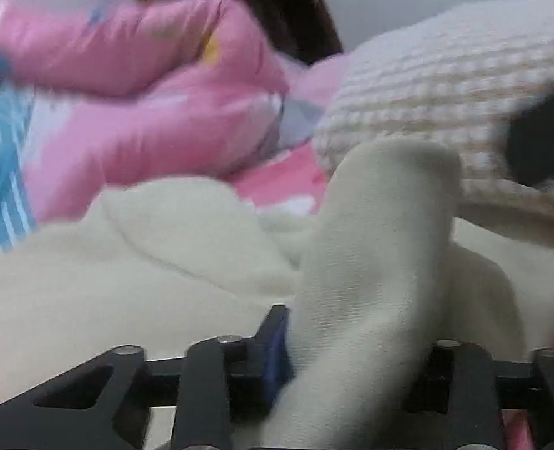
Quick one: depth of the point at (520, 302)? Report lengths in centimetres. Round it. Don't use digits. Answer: fifteen centimetres
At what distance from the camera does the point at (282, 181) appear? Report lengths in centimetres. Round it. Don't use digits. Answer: sixty-one centimetres
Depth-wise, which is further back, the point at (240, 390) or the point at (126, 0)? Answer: the point at (126, 0)
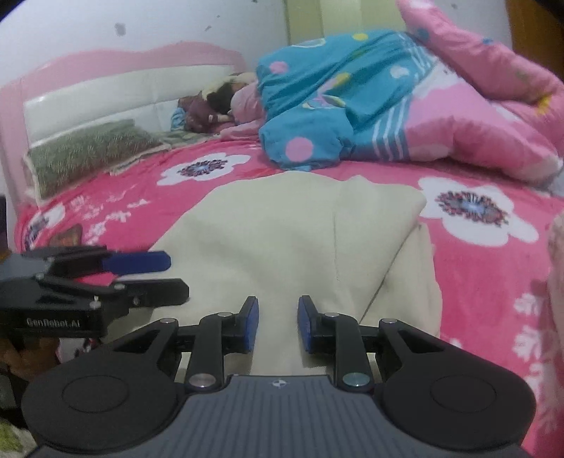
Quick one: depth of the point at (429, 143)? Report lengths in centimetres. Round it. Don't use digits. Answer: forty-six centimetres
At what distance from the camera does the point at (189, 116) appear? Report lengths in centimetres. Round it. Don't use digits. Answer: one hundred eleven centimetres
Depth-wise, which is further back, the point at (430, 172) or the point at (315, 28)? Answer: the point at (315, 28)
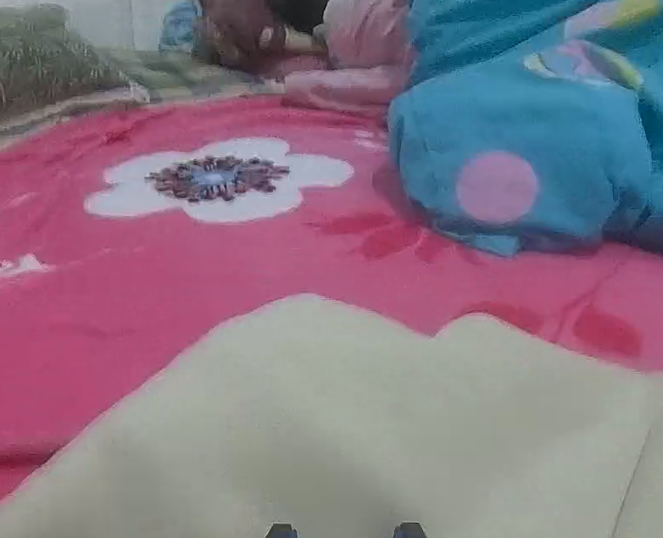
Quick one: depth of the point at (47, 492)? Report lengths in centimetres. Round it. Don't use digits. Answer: eighteen centimetres
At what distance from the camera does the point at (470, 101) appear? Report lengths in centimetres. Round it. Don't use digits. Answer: fifty-four centimetres
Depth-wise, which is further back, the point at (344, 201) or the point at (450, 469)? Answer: the point at (344, 201)
